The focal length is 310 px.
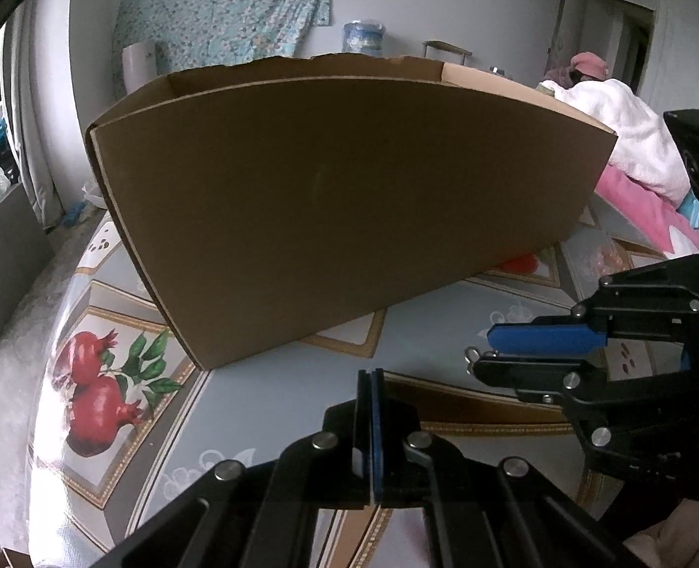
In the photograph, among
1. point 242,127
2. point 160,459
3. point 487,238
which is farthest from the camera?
point 487,238

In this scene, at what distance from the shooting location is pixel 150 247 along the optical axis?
77mm

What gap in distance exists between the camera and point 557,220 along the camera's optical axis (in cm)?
18.4

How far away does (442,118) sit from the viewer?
3.44 inches

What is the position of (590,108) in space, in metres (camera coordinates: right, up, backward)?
(0.489, 0.381, -0.408)

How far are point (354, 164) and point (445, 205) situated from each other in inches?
1.95

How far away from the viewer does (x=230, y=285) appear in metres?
0.102

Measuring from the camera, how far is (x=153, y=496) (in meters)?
0.085

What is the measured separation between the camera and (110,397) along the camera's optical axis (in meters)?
0.112

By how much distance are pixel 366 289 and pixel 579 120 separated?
0.148m

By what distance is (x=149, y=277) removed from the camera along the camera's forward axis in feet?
0.273

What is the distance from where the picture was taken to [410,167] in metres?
0.099

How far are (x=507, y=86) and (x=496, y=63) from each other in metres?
2.392

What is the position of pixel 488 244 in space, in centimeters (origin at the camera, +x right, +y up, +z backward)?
(7.9, 2.3, -16.2)

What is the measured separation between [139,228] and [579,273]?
274 millimetres

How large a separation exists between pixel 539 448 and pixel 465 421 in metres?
0.041

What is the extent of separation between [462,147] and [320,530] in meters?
0.152

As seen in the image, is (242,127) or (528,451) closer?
(242,127)

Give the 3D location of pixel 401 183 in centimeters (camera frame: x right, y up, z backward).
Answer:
(1.8, 3.6, -10.3)

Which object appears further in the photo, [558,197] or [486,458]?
[558,197]

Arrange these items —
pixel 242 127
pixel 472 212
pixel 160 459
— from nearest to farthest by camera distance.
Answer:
pixel 242 127 → pixel 160 459 → pixel 472 212

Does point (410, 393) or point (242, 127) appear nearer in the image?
point (242, 127)

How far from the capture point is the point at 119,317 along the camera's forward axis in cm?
14.7
